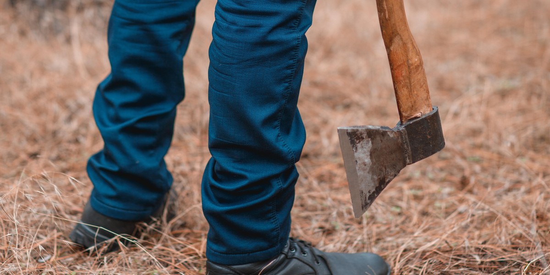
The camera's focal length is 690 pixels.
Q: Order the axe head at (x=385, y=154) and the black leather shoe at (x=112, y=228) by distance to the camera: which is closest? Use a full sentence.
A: Of the two, the axe head at (x=385, y=154) and the black leather shoe at (x=112, y=228), the one nearest the camera is the axe head.
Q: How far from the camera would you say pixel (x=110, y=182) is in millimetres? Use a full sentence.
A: The distance between the lens and pixel (x=110, y=182) is 1193 millimetres.
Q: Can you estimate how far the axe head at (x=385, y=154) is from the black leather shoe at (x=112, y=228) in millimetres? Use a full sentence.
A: Between the black leather shoe at (x=112, y=228) and the axe head at (x=385, y=154), the distance is 509 millimetres.
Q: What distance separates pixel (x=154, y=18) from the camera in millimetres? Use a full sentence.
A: The distance from the camera to pixel (x=154, y=18) is 1171 millimetres.
